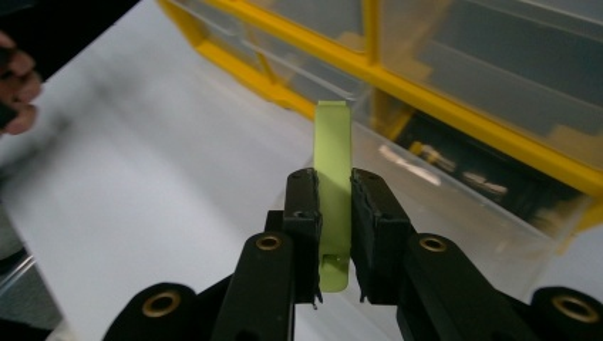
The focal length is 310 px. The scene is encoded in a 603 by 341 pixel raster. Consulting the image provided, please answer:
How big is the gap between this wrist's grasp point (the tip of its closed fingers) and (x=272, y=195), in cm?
18.0

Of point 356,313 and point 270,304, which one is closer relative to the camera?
point 270,304

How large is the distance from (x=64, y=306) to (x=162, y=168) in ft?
0.53

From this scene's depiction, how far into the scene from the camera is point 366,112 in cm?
20.4

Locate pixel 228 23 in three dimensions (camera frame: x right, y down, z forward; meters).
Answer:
(-0.057, -0.115, 0.242)

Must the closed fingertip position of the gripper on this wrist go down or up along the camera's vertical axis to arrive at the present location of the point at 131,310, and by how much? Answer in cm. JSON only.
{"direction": "down", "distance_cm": 1.7}

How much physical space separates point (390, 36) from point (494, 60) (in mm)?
47

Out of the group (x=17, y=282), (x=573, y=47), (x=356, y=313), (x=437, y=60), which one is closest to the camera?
(x=573, y=47)

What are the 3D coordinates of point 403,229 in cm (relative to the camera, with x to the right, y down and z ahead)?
(2.2, 1.2, 6.5)

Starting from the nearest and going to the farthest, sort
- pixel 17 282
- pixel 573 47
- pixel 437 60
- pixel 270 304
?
1. pixel 270 304
2. pixel 573 47
3. pixel 437 60
4. pixel 17 282

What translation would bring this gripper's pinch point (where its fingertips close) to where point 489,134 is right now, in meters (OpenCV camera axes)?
(0.081, -0.024, 0.034)

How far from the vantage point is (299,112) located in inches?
12.10

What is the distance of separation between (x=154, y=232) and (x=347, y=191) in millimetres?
276

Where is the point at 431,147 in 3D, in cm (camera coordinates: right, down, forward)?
(10.7, -1.9, 25.3)

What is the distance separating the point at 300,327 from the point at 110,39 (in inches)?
18.65

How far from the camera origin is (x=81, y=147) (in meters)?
0.38

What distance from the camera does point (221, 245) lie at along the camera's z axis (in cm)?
28.1

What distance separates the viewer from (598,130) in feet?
0.37

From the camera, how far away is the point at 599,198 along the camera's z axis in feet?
0.42

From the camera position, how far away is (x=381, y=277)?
0.07 m

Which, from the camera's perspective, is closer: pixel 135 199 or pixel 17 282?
pixel 135 199

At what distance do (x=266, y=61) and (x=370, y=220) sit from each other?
0.24 m

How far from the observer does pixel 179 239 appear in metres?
0.29

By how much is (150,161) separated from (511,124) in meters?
0.33

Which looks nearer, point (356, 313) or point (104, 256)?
point (356, 313)

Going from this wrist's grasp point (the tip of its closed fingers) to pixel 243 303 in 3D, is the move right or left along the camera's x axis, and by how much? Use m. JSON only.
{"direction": "left", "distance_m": 0.018}

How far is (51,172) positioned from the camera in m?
0.37
